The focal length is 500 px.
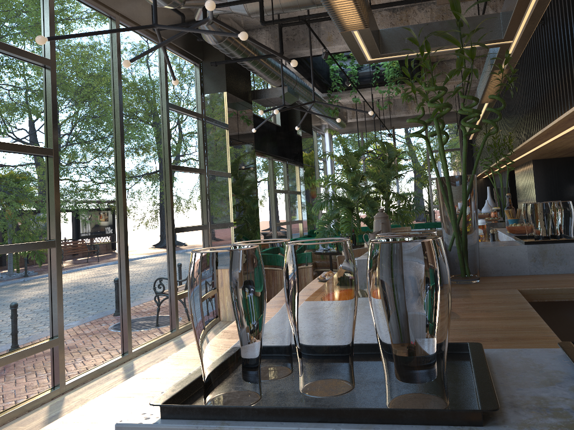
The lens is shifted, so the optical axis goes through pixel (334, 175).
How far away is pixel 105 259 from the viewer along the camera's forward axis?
5.10 meters

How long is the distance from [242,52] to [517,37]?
4394 millimetres

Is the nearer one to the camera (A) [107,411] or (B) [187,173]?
(A) [107,411]

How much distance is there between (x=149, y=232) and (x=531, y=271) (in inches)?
183

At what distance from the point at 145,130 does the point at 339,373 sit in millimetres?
5843

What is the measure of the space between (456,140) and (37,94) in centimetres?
1200

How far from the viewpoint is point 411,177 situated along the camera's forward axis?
14877 millimetres

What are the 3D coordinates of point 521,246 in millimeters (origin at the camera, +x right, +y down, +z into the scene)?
(950, 361, 2534)

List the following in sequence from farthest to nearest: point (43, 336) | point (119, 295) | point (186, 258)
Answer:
point (186, 258), point (119, 295), point (43, 336)

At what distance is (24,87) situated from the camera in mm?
4267

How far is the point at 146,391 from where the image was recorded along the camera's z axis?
3.88 feet

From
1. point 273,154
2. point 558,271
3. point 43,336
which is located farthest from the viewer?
point 273,154

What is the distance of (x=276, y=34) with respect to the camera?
7.99 m

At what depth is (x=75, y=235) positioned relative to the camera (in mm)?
4713

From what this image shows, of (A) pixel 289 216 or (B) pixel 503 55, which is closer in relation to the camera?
(B) pixel 503 55

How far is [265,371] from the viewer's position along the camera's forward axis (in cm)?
74

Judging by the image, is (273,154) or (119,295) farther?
(273,154)

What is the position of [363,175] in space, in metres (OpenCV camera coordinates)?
(0.66, 0.01, 11.32)

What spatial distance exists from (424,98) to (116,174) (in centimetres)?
396

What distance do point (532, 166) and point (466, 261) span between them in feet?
21.0

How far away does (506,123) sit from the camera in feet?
23.6

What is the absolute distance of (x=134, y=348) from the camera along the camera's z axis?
17.9ft

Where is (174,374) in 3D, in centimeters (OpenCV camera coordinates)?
(-41, 52, 129)
